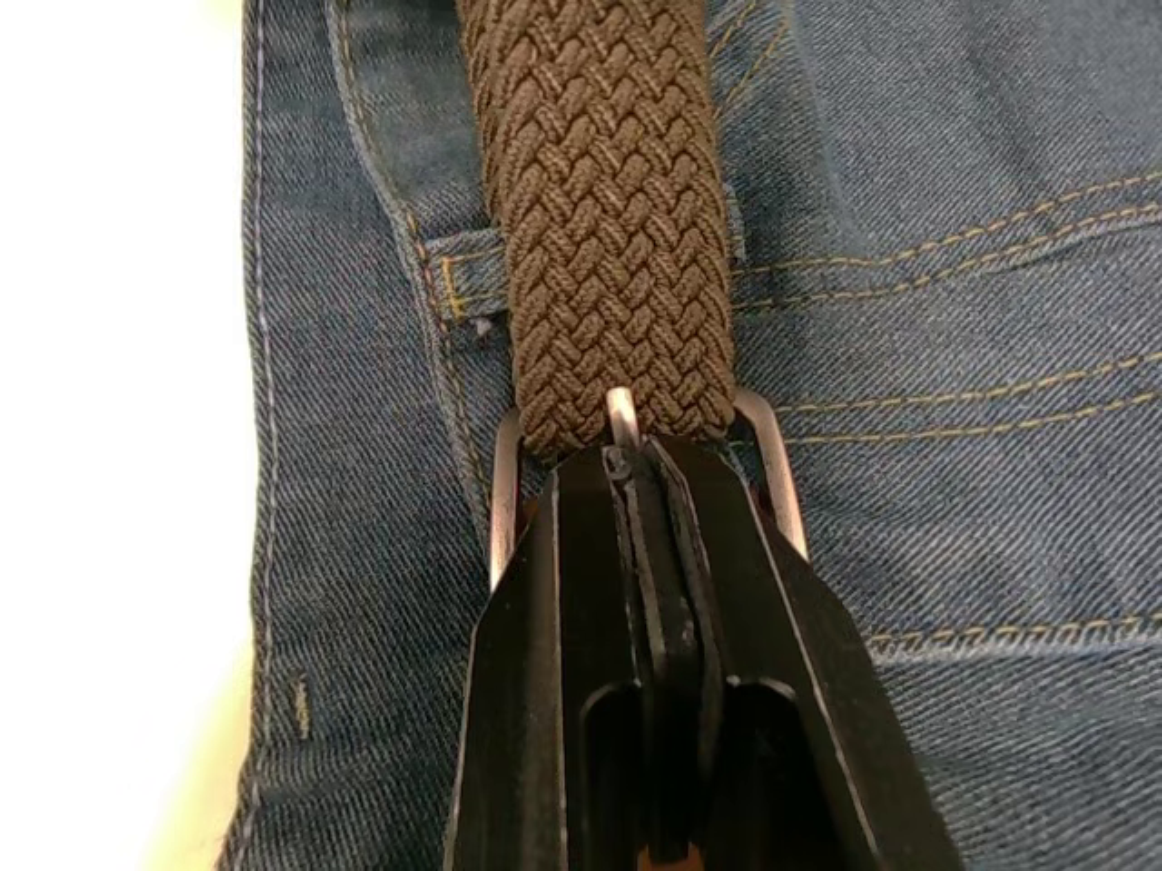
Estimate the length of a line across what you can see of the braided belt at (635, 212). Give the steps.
True size ≈ 2.8 cm
Opposite edges: (502, 228), (722, 203)
Apparent size = sqrt((722 - 502)^2 + (228 - 203)^2) = 221 px
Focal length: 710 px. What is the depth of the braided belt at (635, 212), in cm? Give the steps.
Distance from the camera = focal length * true size / apparent size = 710 * 2.8 / 221 = 9.0 cm
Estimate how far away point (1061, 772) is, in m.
0.08
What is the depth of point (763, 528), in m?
0.07
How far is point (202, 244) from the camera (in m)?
0.12
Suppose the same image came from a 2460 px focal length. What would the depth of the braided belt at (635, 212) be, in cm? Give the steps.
Distance from the camera = focal length * true size / apparent size = 2460 * 2.8 / 221 = 31.2 cm
